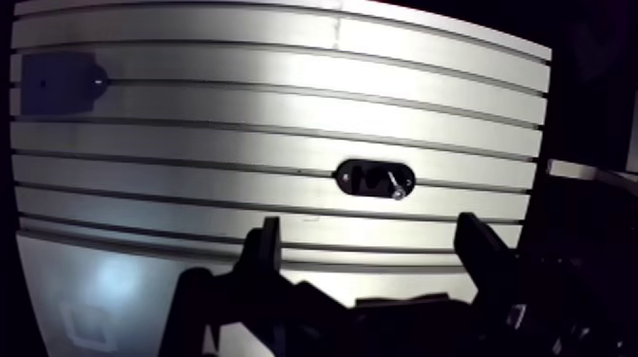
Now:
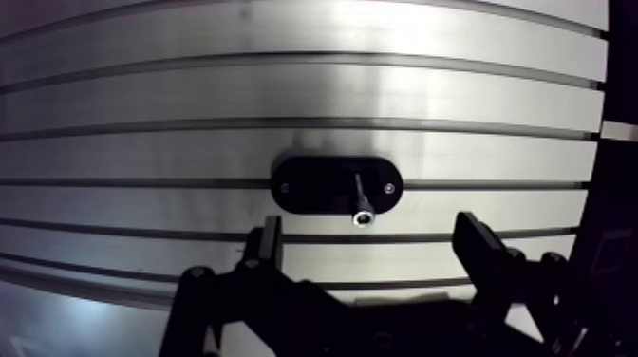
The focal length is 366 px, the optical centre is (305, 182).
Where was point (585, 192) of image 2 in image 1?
[528, 196]
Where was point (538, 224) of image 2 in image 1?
[497, 216]
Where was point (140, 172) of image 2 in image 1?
[239, 159]
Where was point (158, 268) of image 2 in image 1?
[236, 234]
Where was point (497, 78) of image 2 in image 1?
[475, 119]
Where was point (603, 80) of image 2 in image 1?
[542, 123]
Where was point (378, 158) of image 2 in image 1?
[401, 163]
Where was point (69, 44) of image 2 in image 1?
[195, 57]
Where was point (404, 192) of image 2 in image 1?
[416, 186]
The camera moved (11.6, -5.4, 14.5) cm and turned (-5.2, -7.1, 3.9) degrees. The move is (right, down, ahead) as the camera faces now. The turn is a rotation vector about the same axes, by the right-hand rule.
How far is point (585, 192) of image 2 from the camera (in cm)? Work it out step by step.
In image 1: (528, 196)
Lens distortion: too large to triangulate
Depth by eye ≈ 28.7 cm
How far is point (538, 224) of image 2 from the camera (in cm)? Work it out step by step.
In image 1: (497, 216)
Lens distortion: too large to triangulate
Depth by eye ≈ 30.0 cm
